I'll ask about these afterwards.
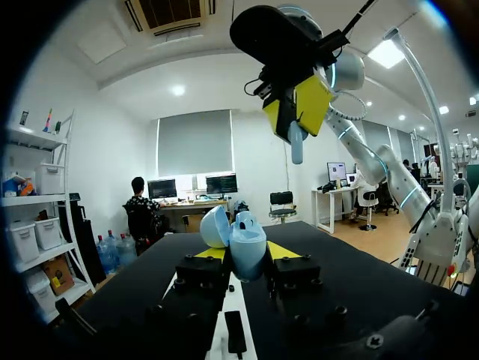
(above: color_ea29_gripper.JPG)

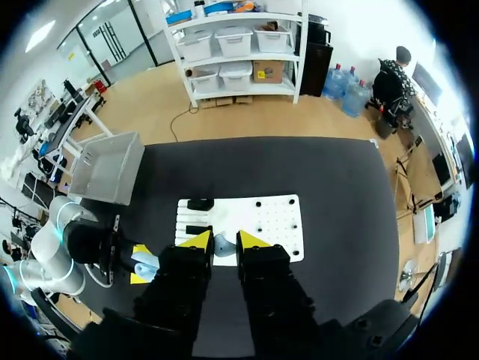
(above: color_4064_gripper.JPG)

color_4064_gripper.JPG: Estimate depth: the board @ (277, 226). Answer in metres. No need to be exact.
The depth at the board @ (277, 226) is 0.3 m.
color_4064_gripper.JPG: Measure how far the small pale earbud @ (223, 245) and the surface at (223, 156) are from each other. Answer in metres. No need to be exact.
distance from the small pale earbud @ (223, 245) to the surface at (223, 156) is roughly 0.3 m
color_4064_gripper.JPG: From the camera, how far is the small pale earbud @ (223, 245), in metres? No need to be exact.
From the look of it, the small pale earbud @ (223, 245) is 0.1 m from the camera.
